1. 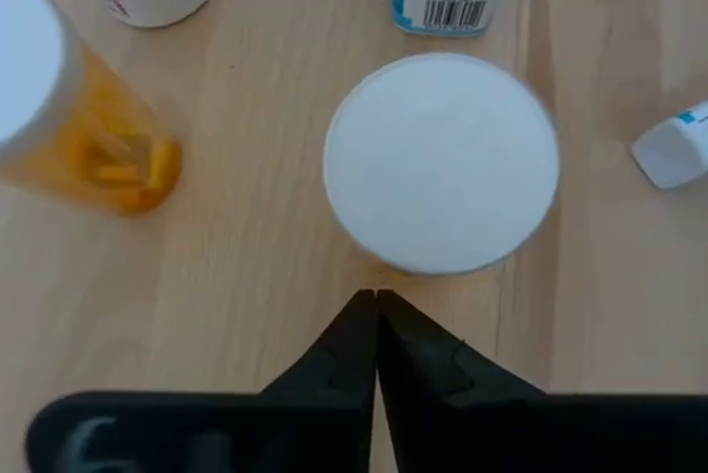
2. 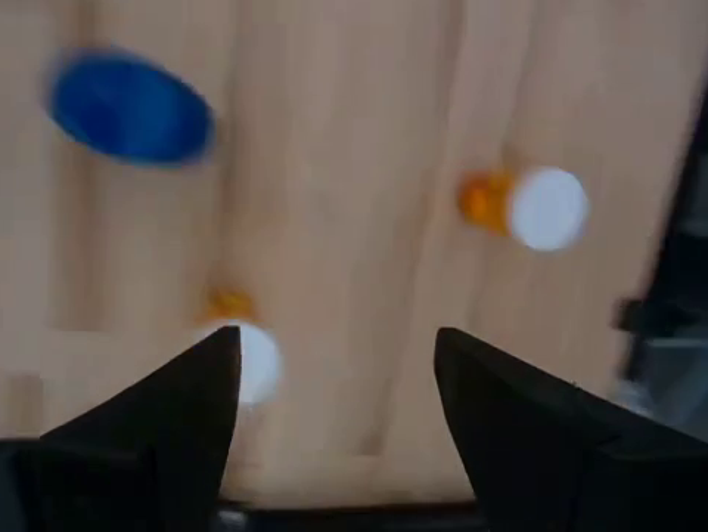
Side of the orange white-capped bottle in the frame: right.
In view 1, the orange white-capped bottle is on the left.
